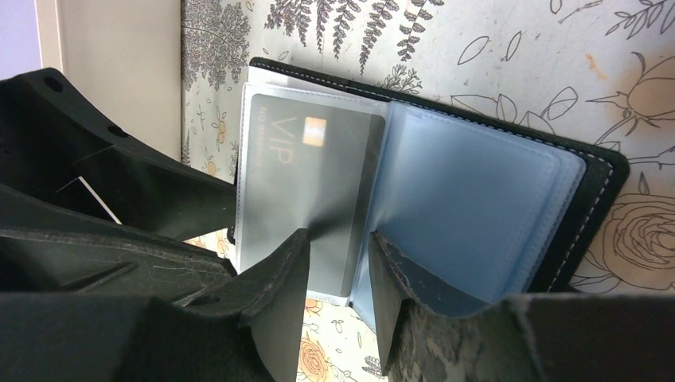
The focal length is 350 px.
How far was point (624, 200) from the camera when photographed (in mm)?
95

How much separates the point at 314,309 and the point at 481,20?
6.33 inches

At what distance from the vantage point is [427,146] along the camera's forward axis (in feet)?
0.40

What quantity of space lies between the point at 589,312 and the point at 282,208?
5.02 inches

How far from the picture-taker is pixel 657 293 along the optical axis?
9.2 cm

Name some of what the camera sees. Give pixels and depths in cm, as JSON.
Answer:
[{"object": "grey card", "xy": [306, 171], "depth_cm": 14.2}]

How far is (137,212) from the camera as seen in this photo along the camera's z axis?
0.18 meters

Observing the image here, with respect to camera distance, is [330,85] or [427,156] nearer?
[427,156]

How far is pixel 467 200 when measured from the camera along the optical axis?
114mm

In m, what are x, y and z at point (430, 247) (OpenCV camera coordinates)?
(0.033, 0.019, 0.126)

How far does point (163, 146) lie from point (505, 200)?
10.65 inches

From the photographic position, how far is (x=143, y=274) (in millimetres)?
128

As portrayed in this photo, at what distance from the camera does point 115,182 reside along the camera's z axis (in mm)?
169

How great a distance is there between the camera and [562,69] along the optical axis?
0.332 feet

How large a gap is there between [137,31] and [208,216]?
6.76 inches

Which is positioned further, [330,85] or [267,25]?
[267,25]

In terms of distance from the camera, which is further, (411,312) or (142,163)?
(142,163)

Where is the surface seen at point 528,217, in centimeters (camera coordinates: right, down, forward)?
(5.6, 0.7, 10.1)
